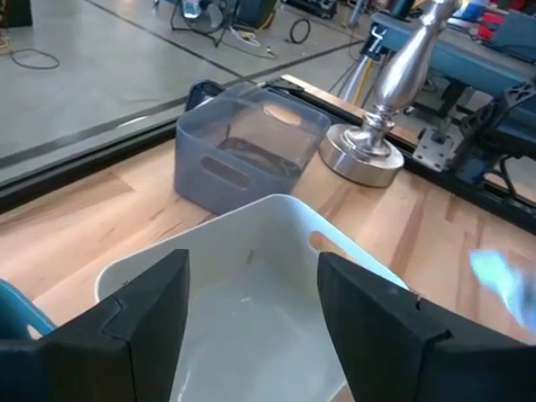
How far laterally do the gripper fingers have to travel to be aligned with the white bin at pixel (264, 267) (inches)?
Best guess: 1.2 inches right.
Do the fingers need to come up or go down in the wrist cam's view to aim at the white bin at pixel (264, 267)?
Down.
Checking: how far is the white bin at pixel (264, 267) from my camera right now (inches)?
14.0 inches.
